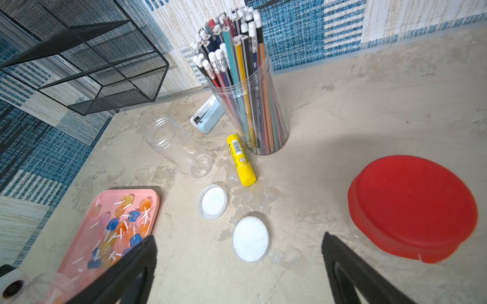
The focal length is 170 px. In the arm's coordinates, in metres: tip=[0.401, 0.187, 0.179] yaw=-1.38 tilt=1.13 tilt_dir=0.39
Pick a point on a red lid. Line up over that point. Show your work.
Red lid: at (413, 207)
Spot straight below the gripper: (290, 267)
Offset right in the image ≈ 0.108 m
Offset up in the image ≈ 0.027 m
Image right, in the arm's axes = (cos(yaw), sin(yaw)) = (cos(-1.38), sin(-1.38)) = (0.190, -0.982)
Image up, in the arm's axes = (-sin(yaw), cos(yaw)) = (0.982, 0.190)
Move = offset right × image right + offset up × image up = 0.108 × (0.190, -0.982) + 0.027 × (0.982, 0.190) = (0.047, -0.101) m
Goal = tip + move = (0.401, 0.187) + (0.047, -0.101) = (0.448, 0.086) m
Length of the move = √(0.047² + (-0.101)²) = 0.111 m
Lined up before the move (within 0.02 m)? 0.111 ≥ 0.02, so no
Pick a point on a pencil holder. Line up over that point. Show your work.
Pencil holder: at (247, 99)
Spot straight below the gripper: (290, 267)
Offset right in the image ≈ -0.006 m
Offset up in the image ≈ 0.158 m
Image right, in the arm's axes = (cos(yaw), sin(yaw)) = (cos(-1.38), sin(-1.38)) = (0.190, -0.982)
Image up, in the arm's axes = (-sin(yaw), cos(yaw)) = (0.982, 0.190)
Move = offset right × image right + offset up × image up = -0.006 × (0.190, -0.982) + 0.158 × (0.982, 0.190) = (0.154, 0.036) m
Goal = tip + move = (0.401, 0.187) + (0.154, 0.036) = (0.555, 0.223) m
Length of the move = √(0.154² + 0.036²) = 0.158 m
Lined up before the move (within 0.02 m)? 0.158 ≥ 0.02, so no
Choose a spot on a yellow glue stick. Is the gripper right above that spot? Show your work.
Yellow glue stick: at (244, 168)
Spot straight below the gripper: (290, 267)
Offset right in the image ≈ -0.051 m
Offset up in the image ≈ 0.130 m
Image right, in the arm's axes = (cos(yaw), sin(yaw)) = (cos(-1.38), sin(-1.38)) = (0.190, -0.982)
Image up, in the arm's axes = (-sin(yaw), cos(yaw)) = (0.982, 0.190)
Move = offset right × image right + offset up × image up = -0.051 × (0.190, -0.982) + 0.130 × (0.982, 0.190) = (0.118, 0.075) m
Goal = tip + move = (0.401, 0.187) + (0.118, 0.075) = (0.519, 0.262) m
Length of the move = √(0.118² + 0.075²) = 0.140 m
Lined up (within 0.02 m)? 0.140 ≥ 0.02, so no
